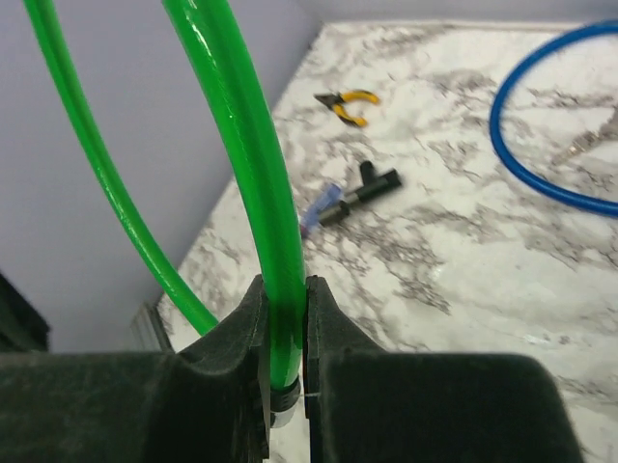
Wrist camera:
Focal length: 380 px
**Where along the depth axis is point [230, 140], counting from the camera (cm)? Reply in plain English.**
Looking through the camera, point [230, 140] is about 8.8 cm away.

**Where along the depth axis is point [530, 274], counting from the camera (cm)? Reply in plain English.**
Looking through the camera, point [530, 274] is about 35.4 cm away.

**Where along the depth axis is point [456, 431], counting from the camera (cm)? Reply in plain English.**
Looking through the camera, point [456, 431] is about 3.0 cm away.

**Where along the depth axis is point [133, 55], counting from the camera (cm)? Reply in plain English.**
Looking through the camera, point [133, 55] is about 66.5 cm away.

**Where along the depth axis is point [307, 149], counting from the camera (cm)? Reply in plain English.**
Looking through the camera, point [307, 149] is about 65.9 cm away.

